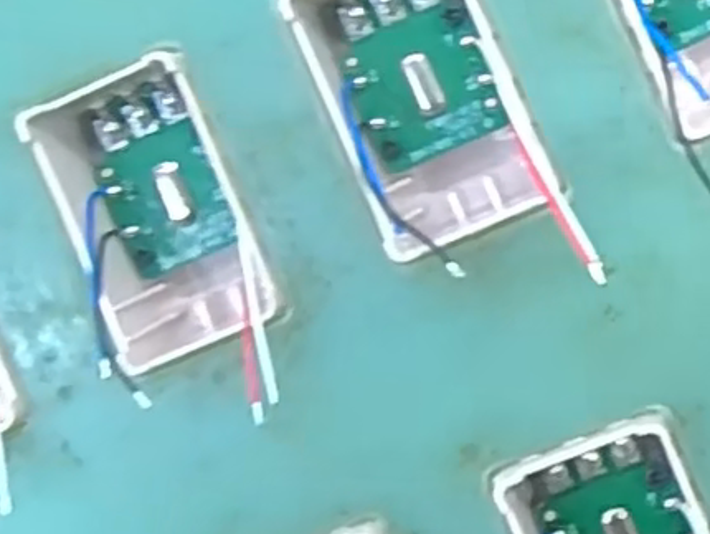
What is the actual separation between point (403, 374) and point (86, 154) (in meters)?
0.044

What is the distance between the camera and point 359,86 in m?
0.112

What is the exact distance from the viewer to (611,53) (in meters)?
0.100

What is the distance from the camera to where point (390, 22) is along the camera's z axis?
0.111m

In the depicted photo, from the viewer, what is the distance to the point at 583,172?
4.02 inches

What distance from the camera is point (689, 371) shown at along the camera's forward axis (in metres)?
0.104

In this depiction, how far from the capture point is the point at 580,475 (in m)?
0.116

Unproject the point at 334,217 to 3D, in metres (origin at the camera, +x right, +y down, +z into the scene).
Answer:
(-0.002, -0.005, 0.108)

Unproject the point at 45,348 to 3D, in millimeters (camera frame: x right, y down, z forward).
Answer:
(-34, 8, 116)

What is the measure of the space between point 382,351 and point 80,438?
3.5cm

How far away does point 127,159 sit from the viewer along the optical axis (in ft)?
0.394

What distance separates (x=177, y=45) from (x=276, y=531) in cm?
5.4

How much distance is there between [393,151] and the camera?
0.113 m

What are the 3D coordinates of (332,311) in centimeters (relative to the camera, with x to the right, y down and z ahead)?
(-0.2, 0.4, 10.9)

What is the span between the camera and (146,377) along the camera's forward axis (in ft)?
0.370
